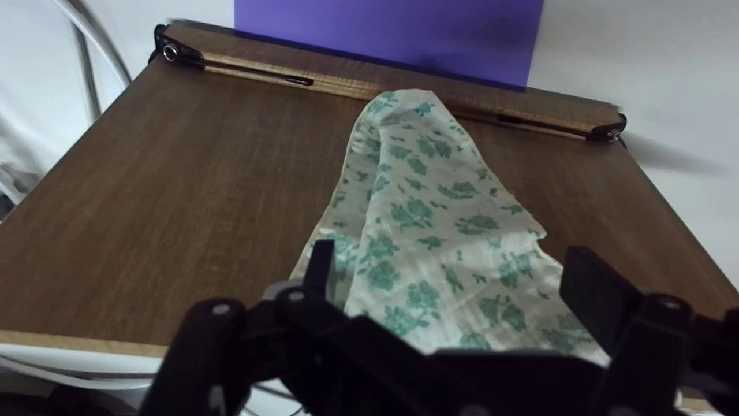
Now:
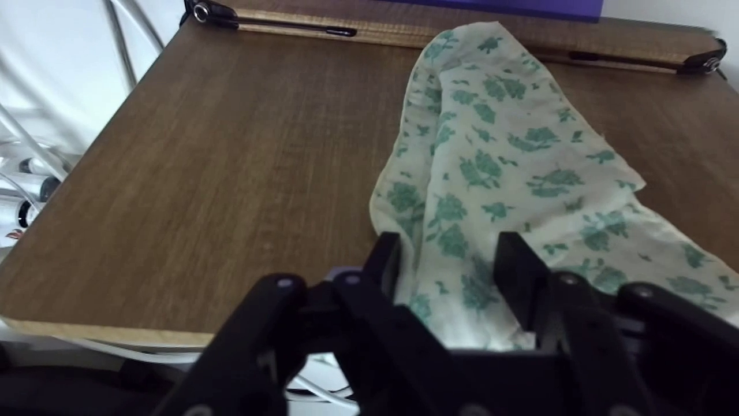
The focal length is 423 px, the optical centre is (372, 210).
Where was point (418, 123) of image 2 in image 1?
[358, 170]
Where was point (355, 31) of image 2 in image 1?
[312, 81]
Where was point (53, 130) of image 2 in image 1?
[8, 148]
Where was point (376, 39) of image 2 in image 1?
[330, 89]
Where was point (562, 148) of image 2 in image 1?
[482, 199]
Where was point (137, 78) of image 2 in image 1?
[102, 107]
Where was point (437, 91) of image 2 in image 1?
[377, 142]
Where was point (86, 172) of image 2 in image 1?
[46, 193]
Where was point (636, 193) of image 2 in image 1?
[539, 241]
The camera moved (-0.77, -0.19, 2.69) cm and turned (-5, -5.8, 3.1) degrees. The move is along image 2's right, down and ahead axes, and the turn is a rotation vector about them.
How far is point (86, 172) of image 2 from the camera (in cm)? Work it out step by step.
Same point in image 1: (46, 193)
Lens distortion: small
Corrected for the turn = (46, 193) rotated by (5, 5.8, -3.1) degrees = (107, 174)
Shift in x = 107 − 86 = 21 px
Pixels from centre = 107 − 372 = -265 px
Depth = (focal length × move right − pixels from centre × move ahead) ÷ shift = (423 × (-0.77) − (-265) × 2.69) ÷ 21 = (-325.71 − (-712.85)) ÷ 21 = 387.14 ÷ 21 = 18.4 cm
